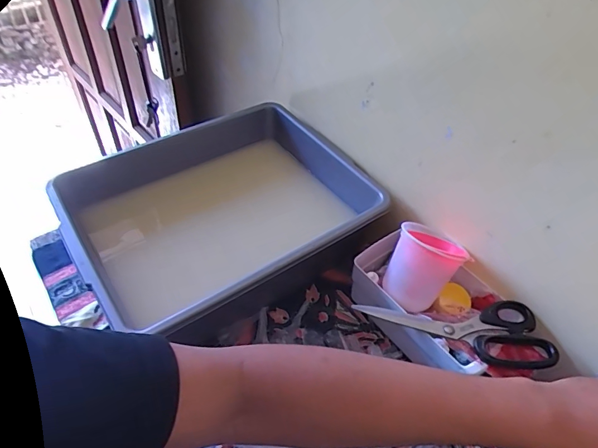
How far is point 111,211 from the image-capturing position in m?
0.66

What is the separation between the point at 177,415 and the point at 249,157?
19.54 inches

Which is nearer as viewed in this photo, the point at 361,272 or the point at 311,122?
the point at 361,272

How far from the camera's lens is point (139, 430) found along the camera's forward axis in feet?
0.98

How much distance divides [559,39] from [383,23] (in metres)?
0.33

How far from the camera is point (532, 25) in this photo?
37.7 centimetres

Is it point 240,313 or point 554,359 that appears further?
point 240,313

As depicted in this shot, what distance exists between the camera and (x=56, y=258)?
626mm

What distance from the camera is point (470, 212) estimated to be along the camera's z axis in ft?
1.71

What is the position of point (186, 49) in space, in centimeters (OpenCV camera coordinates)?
(-22.2, -34.6, 83.9)

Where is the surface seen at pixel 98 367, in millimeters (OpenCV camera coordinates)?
(-137, 98, 291)

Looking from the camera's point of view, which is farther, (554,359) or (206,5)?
(206,5)

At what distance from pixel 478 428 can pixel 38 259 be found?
628 mm

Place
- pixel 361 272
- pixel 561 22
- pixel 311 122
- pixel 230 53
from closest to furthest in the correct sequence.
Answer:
pixel 561 22 → pixel 361 272 → pixel 311 122 → pixel 230 53

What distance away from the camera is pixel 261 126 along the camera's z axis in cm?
72.6

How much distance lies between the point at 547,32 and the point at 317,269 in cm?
38.8

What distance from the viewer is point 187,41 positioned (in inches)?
32.52

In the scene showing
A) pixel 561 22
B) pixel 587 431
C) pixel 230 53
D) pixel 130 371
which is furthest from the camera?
pixel 230 53

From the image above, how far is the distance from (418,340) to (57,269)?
0.51 m

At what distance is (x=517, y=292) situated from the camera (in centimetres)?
48.6

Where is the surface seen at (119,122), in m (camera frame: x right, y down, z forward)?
(-0.519, -0.293, 1.230)

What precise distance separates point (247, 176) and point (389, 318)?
1.152 feet

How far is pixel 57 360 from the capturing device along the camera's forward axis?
0.28 meters
